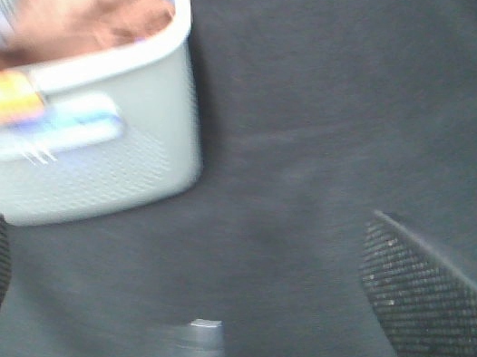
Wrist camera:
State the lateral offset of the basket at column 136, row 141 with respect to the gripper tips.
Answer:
Left by 4.0cm.
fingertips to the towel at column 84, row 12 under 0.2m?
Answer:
No.
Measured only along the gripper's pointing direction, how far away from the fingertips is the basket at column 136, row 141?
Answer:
About 25.8cm.
